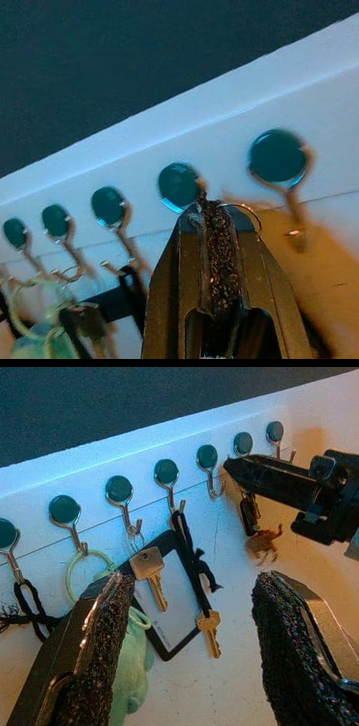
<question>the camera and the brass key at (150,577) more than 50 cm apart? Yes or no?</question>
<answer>no</answer>
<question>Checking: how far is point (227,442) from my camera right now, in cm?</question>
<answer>approx. 27.6 cm</answer>
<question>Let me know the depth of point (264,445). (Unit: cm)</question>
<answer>approx. 29.9 cm</answer>
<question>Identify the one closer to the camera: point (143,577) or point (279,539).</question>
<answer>point (143,577)</answer>
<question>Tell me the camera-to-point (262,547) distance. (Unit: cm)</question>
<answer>approx. 31.6 cm</answer>
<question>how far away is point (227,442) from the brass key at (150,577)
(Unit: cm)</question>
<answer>approx. 13.9 cm</answer>
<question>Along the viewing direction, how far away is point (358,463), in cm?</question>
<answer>approx. 20.2 cm</answer>
